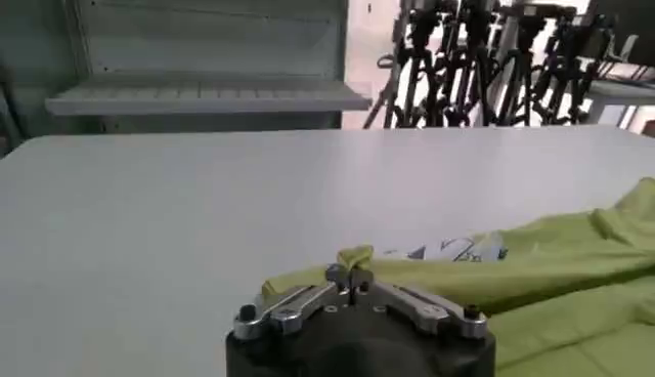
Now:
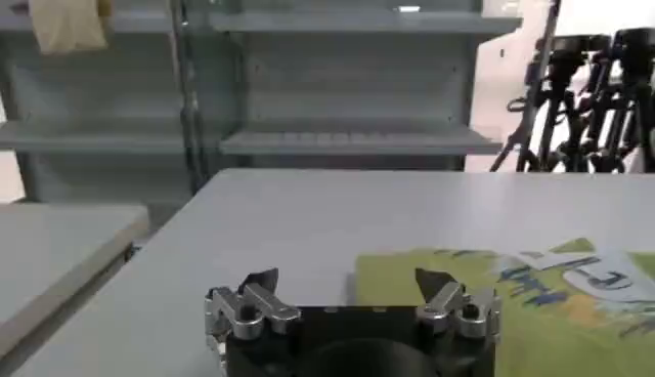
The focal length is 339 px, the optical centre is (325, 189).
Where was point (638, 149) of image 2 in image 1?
[478, 104]
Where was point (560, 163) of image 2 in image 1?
[422, 118]
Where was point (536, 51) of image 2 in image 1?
[399, 9]
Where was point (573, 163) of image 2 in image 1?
[432, 117]
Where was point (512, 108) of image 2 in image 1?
[381, 64]
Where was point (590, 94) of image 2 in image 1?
[443, 54]
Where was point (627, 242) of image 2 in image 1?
[463, 192]
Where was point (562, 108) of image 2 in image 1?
[422, 65]
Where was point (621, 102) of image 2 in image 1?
[467, 62]
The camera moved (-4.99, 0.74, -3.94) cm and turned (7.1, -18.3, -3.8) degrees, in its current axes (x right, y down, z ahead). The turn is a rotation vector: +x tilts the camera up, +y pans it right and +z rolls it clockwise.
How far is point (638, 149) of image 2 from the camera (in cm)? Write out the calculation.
Match in image 1: (478, 104)
Lens distortion: small
Without the rotation = (478, 104) rotated by (-7.1, 18.3, 3.8) degrees = (636, 150)
Parallax in x = 636 - 638 = -2 px, too small to triangulate
Depth by eye ~ 131.6 cm
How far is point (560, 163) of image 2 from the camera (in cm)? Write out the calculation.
Match in image 1: (422, 118)
Lens distortion: small
Without the rotation = (422, 118) rotated by (-7.1, 18.3, 3.8) degrees = (557, 165)
Parallax in x = 557 - 560 = -3 px, too small to triangulate
Depth by eye ~ 114.2 cm
